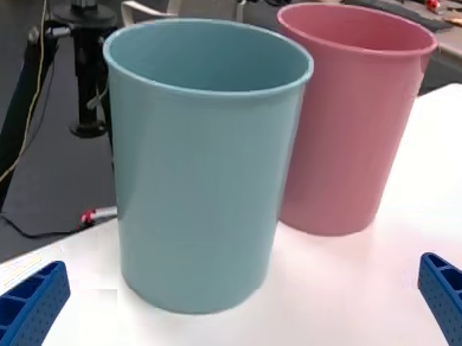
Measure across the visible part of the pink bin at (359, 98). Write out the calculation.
Physical span: about 26.1 cm
Opposite edges: (357, 7), (357, 231)
Span in pixels = 231 - 7 = 224 px
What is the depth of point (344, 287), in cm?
46.5
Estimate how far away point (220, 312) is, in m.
0.423
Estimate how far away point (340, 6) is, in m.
0.546
